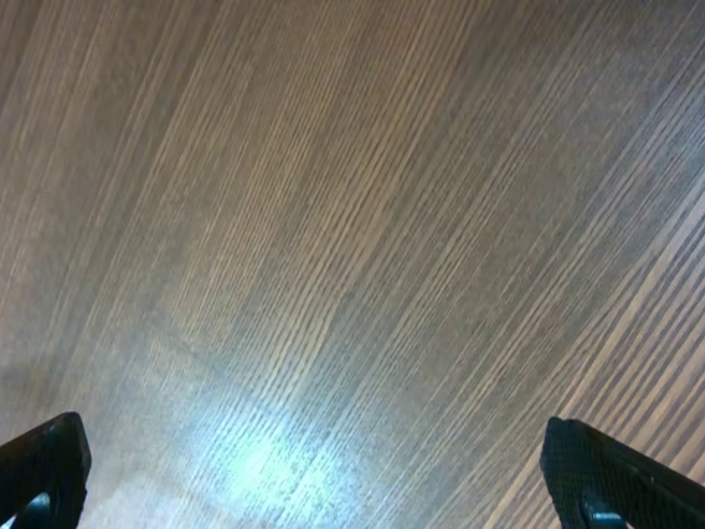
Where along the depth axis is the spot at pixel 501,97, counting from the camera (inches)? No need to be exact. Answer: 9
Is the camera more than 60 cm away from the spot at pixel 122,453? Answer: No.
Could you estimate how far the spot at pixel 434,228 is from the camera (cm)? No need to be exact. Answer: 24
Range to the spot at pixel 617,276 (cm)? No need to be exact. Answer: 23
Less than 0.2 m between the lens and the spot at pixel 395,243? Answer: No.
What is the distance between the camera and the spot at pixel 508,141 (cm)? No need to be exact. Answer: 23
